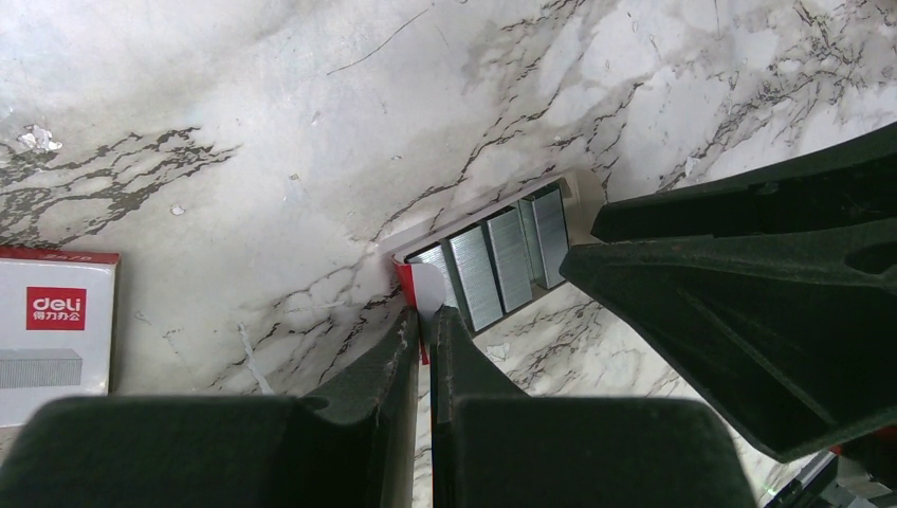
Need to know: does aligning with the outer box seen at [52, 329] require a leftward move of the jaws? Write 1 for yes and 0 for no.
1
